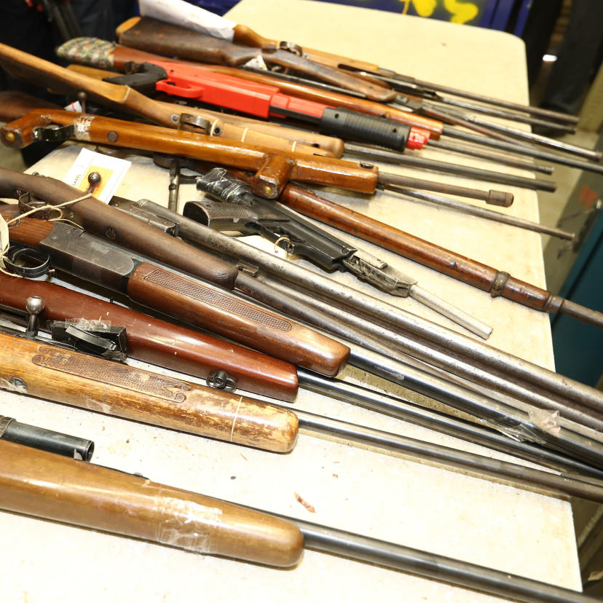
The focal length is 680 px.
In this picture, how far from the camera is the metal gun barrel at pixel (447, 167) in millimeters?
998
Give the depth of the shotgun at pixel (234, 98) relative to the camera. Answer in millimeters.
1048
